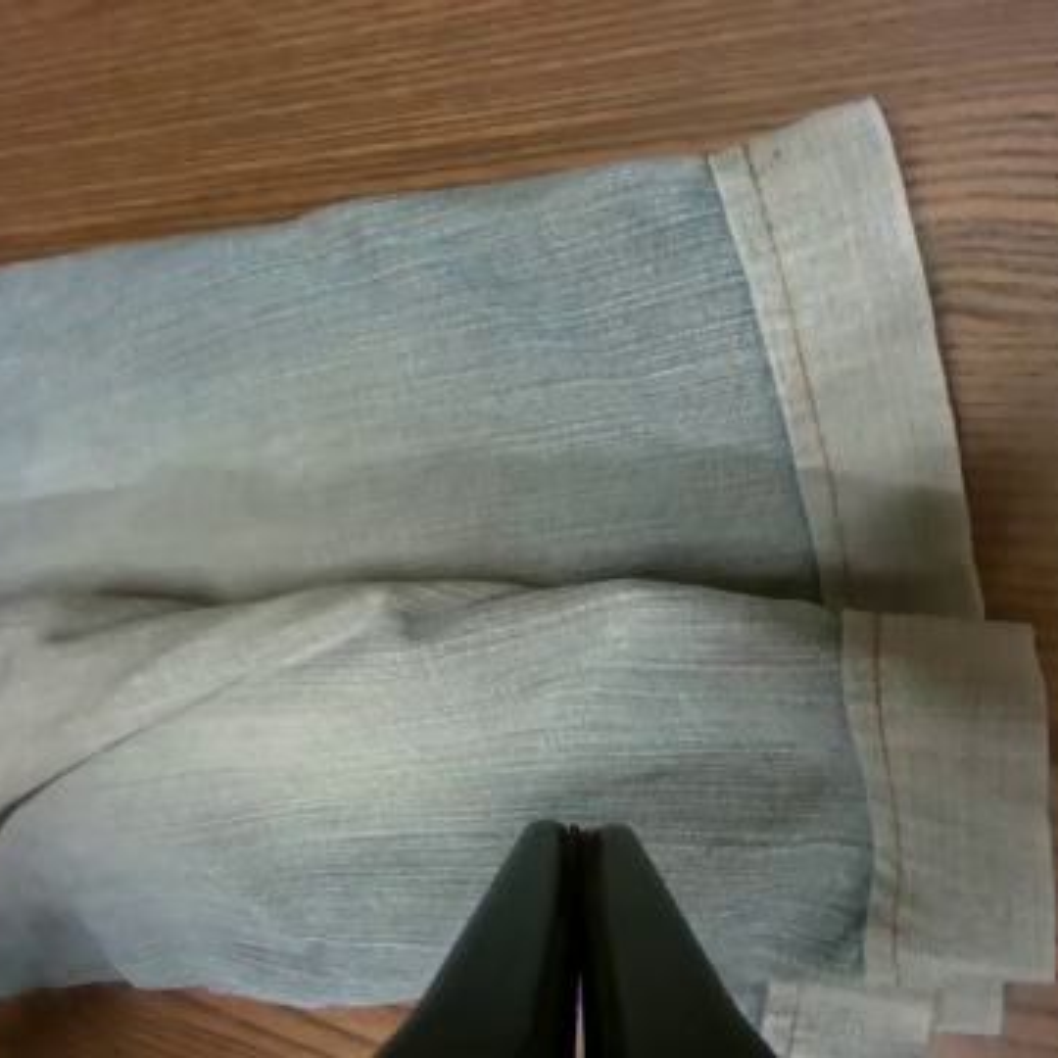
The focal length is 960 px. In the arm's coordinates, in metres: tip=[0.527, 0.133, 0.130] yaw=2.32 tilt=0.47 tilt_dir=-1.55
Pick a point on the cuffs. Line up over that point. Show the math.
Cuffs: at (894, 559)
Spot straight below the gripper: (776, 620)
Error right in the image ≈ 0.024 m
Error up in the image ≈ 0.014 m
Image right, in the arm's axes = (cos(yaw), sin(yaw)) = (cos(2.32), sin(2.32)) = (-0.681, 0.732)
Image up, in the arm's axes = (-sin(yaw), cos(yaw)) = (-0.732, -0.681)
Move = error right × image right + error up × image up = 0.024 × (-0.681, 0.732) + 0.014 × (-0.732, -0.681) = (-0.027, 0.008) m
Goal = tip + move = (0.527, 0.133) + (-0.027, 0.008) = (0.500, 0.141) m
Distance to move = √((-0.027)² + 0.008²) = 0.028 m
Lined up before the move (within 0.02 m)? 0.028 ≥ 0.02, so no
